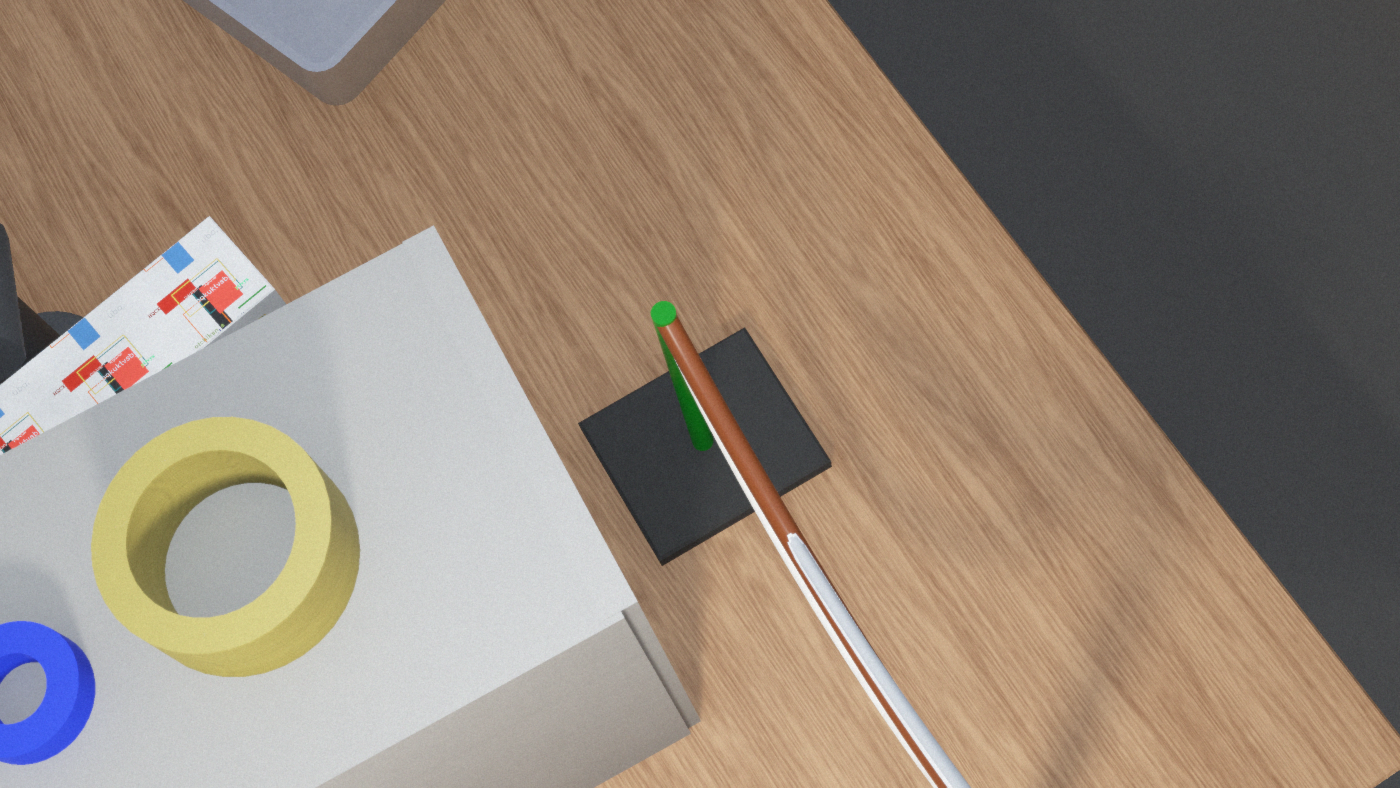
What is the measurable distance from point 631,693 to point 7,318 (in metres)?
0.411

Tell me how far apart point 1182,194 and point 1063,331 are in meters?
0.303

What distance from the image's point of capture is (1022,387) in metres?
1.181

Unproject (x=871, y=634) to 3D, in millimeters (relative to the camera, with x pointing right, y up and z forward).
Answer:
(100, -140, 1138)

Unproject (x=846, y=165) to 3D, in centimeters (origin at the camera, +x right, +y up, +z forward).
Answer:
(9.4, 14.6, 124.5)

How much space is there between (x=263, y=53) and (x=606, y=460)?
1.241 ft

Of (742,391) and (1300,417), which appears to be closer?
(742,391)

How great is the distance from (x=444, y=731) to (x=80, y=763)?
0.162 meters

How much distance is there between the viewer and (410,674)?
86.7 centimetres

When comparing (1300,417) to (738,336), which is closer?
(738,336)

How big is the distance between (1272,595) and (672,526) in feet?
1.148

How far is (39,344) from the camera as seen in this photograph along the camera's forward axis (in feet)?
3.768

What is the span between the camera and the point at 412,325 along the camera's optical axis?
3.040 ft

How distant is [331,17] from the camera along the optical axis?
131.9 cm

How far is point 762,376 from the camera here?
46.64 inches

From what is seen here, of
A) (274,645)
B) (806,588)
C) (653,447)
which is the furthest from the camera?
(653,447)

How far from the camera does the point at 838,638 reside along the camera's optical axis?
102.6 cm

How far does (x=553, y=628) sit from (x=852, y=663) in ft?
0.696

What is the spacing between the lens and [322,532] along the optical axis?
0.844 meters

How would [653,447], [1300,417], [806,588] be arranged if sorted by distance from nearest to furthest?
[806,588], [653,447], [1300,417]

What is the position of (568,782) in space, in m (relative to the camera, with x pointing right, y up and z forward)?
(-0.073, -0.216, 1.081)

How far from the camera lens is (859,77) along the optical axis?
1.266 m
